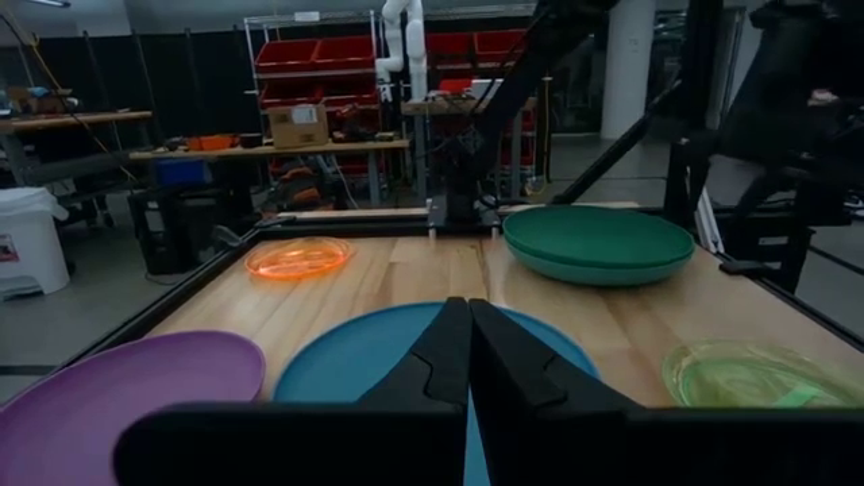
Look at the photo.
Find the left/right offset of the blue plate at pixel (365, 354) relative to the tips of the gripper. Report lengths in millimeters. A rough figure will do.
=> left: 77
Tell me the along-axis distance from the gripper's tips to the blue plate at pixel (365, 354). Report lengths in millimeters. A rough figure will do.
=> 255
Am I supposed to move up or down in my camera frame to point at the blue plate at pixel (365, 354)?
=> down
